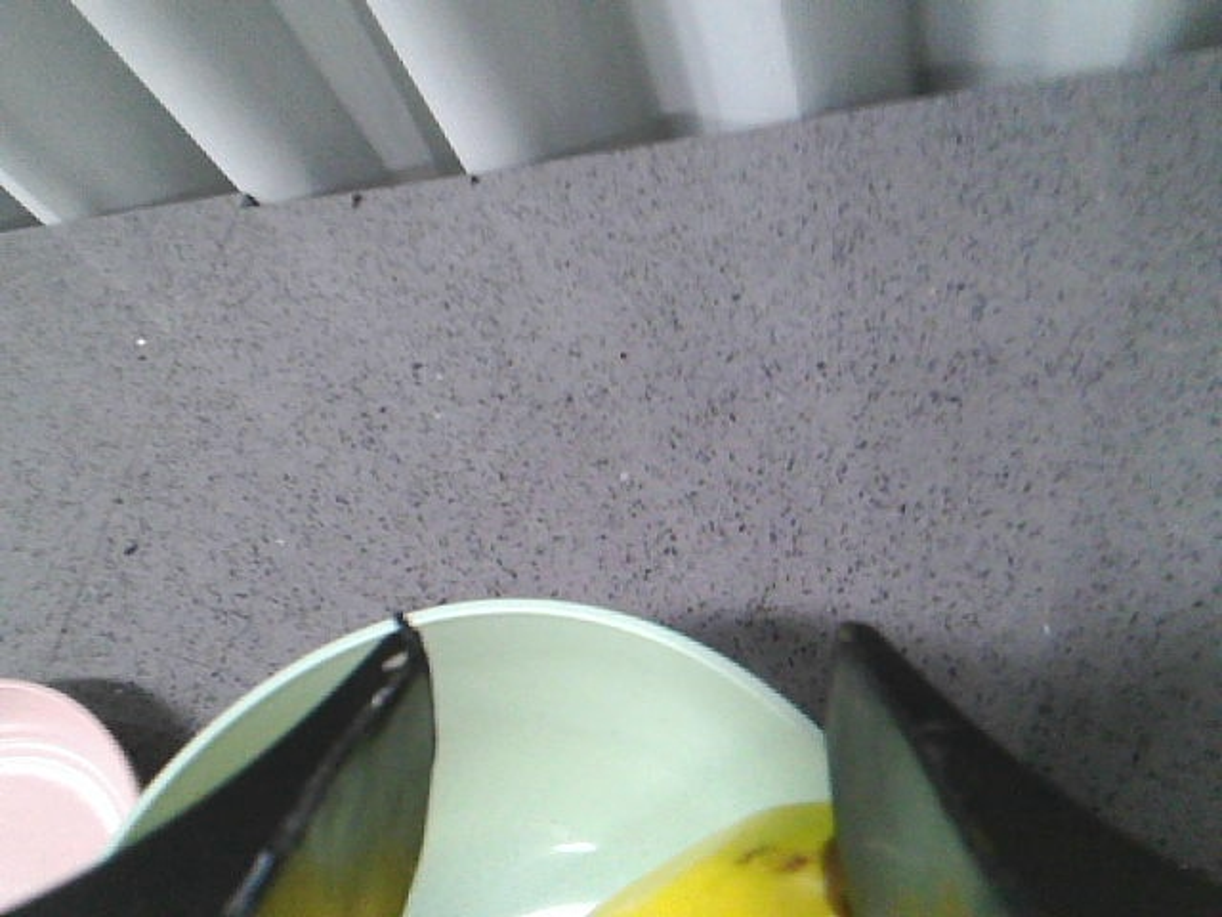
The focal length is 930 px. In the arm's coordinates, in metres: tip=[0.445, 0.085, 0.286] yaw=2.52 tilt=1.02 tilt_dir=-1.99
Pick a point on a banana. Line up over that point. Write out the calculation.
Banana: pixel (760, 868)
Where the gripper would land: (740, 816)
Error right in the picture ≈ 0.004 m
Error up in the picture ≈ -0.009 m
Picture right, in the arm's axes = (cos(yaw), sin(yaw)) = (cos(2.52), sin(2.52)) = (-0.813, 0.582)
Picture up, in the arm's axes = (-sin(yaw), cos(yaw)) = (-0.582, -0.813)
Move = error right × picture right + error up × picture up = 0.004 × (-0.813, 0.582) + (-0.009) × (-0.582, -0.813) = (0.002, 0.010) m
Goal = tip + move = (0.445, 0.085) + (0.002, 0.010) = (0.447, 0.095) m
Length of the move = √(0.002² + 0.010²) = 0.010 m
Lined up to begin with (within 0.02 m)? 0.010 < 0.02, so yes
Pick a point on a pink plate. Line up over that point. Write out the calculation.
Pink plate: pixel (69, 791)
Where the gripper would land: (740, 816)
Error right in the picture ≈ -0.241 m
Error up in the picture ≈ 0.053 m
Picture right, in the arm's axes = (cos(yaw), sin(yaw)) = (cos(2.52), sin(2.52)) = (-0.813, 0.582)
Picture up, in the arm's axes = (-sin(yaw), cos(yaw)) = (-0.582, -0.813)
Move = error right × picture right + error up × picture up = -0.241 × (-0.813, 0.582) + 0.053 × (-0.582, -0.813) = (0.165, -0.183) m
Goal = tip + move = (0.445, 0.085) + (0.165, -0.183) = (0.610, -0.098) m
Length of the move = √(0.165² + (-0.183)²) = 0.246 m
Lined up to begin with (within 0.02 m)? 0.246 ≥ 0.02, so no
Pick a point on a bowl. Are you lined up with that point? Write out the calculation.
Bowl: pixel (600, 740)
Where the gripper would land: (740, 816)
Error right in the picture ≈ -0.043 m
Error up in the picture ≈ 0.034 m
Picture right, in the arm's axes = (cos(yaw), sin(yaw)) = (cos(2.52), sin(2.52)) = (-0.813, 0.582)
Picture up, in the arm's axes = (-sin(yaw), cos(yaw)) = (-0.582, -0.813)
Move = error right × picture right + error up × picture up = -0.043 × (-0.813, 0.582) + 0.034 × (-0.582, -0.813) = (0.015, -0.053) m
Goal = tip + move = (0.445, 0.085) + (0.015, -0.053) = (0.460, 0.032) m
Length of the move = √(0.015² + (-0.053)²) = 0.055 m
Lined up (within 0.02 m)? 0.055 ≥ 0.02, so no
